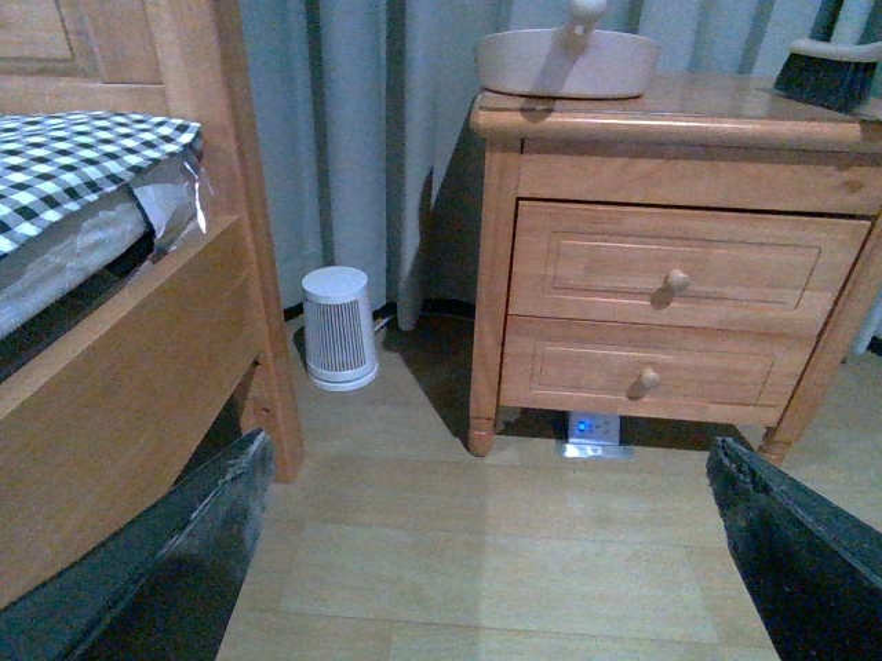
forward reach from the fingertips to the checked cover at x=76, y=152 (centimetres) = 34.5
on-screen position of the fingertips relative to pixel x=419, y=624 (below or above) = above
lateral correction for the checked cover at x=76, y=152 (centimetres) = left by 28.0
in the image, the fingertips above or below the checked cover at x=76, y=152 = below
